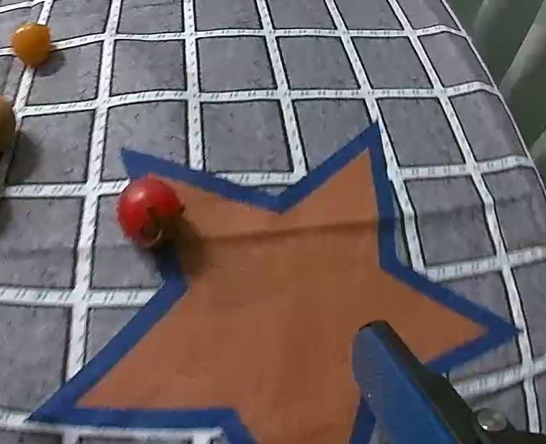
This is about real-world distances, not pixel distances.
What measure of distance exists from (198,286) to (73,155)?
7.4cm

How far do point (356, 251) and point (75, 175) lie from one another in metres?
0.108

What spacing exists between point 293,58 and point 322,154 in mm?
56

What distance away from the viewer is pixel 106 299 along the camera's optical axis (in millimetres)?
136

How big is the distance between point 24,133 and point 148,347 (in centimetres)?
10.6

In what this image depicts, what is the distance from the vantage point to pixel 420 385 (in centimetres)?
8.5

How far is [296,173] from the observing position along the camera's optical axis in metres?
0.168

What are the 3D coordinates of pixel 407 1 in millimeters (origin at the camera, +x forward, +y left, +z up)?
(232, -86, 125)

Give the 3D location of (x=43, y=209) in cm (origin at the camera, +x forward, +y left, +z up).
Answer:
(14.7, 8.3, 0.4)

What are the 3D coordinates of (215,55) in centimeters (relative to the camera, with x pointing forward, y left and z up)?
(19.5, 2.5, 7.7)

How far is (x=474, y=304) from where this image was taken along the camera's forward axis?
0.494ft

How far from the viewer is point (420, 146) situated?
0.182 m

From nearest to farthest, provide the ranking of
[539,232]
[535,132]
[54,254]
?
[54,254], [539,232], [535,132]

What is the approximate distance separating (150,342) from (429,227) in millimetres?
109

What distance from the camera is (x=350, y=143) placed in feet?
0.587

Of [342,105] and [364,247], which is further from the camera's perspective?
[342,105]

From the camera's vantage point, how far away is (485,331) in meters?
0.146

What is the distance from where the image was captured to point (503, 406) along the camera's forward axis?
133 mm

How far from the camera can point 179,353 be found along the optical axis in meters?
0.132

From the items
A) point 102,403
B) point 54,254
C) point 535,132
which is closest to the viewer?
point 102,403

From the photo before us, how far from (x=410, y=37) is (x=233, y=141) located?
12.1 centimetres

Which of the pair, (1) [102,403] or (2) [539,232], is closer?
(1) [102,403]
